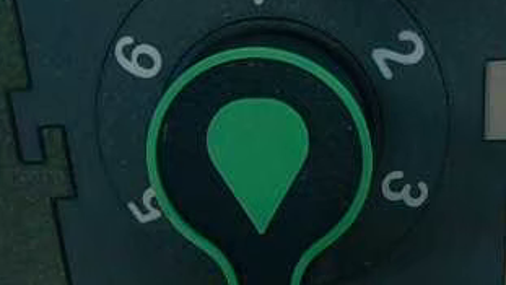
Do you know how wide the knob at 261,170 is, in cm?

4.1 centimetres

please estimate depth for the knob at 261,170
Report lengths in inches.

4.9 inches

